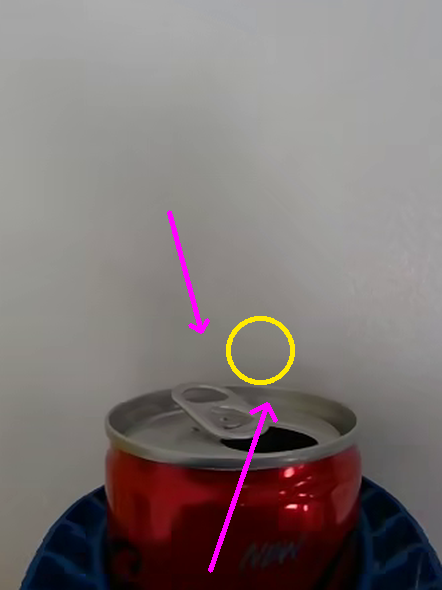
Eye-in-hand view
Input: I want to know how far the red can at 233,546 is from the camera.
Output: about 0.095 meters
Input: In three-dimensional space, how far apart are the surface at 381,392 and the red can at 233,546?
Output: about 0.061 meters
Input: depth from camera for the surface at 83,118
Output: about 0.149 meters
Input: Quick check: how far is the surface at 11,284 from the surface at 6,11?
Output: about 0.077 meters
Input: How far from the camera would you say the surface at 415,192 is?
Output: about 0.135 meters
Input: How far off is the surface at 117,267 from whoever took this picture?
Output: about 0.148 meters
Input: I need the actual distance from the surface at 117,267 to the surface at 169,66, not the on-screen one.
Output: about 0.056 meters
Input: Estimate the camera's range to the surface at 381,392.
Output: about 0.137 meters
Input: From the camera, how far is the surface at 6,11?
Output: about 0.152 meters
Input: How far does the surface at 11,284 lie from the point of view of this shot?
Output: about 0.153 meters
